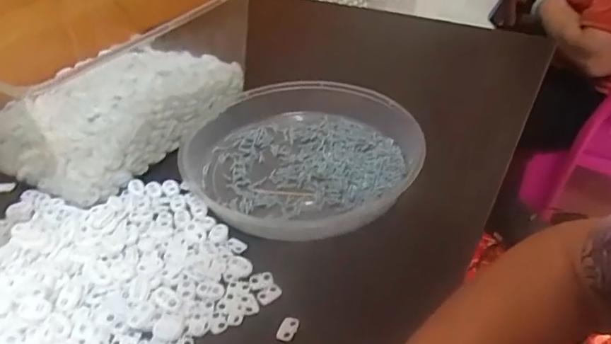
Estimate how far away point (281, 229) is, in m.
0.476
